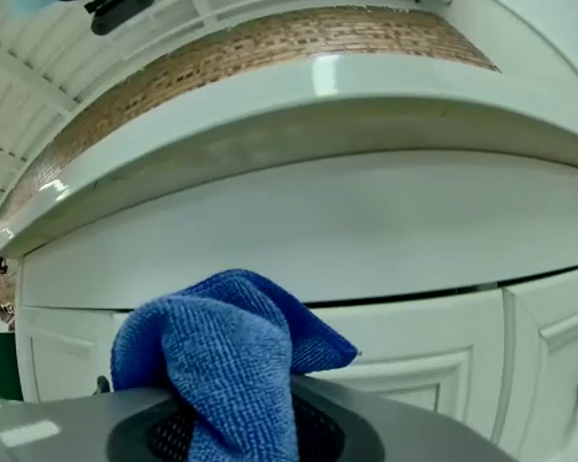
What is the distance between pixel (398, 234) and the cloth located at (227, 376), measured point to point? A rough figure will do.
12 centimetres.

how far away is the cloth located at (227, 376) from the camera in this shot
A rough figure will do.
5 centimetres.

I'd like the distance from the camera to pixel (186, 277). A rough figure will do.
13 centimetres.

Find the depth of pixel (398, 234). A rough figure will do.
12 centimetres.

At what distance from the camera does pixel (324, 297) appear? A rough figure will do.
11 centimetres.

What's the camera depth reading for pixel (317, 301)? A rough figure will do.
11 centimetres.

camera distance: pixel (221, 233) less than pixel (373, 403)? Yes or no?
No.

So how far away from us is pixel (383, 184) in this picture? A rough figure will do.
13 centimetres.

